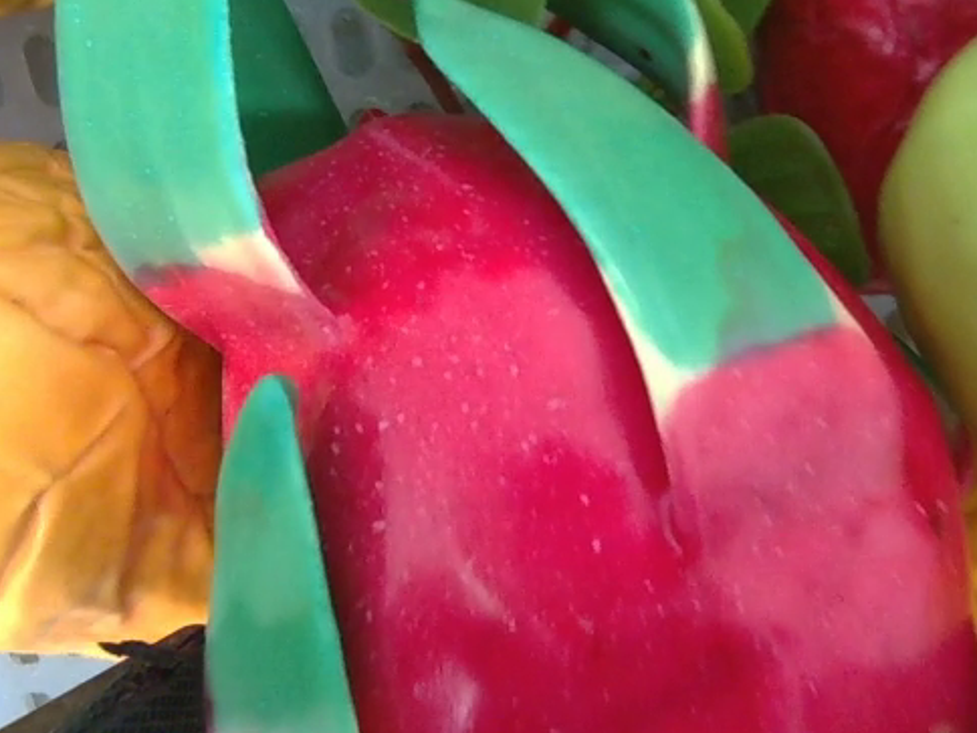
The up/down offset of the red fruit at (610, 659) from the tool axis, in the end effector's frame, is 2.4 cm up.
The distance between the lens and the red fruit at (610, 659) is 6.4 cm.
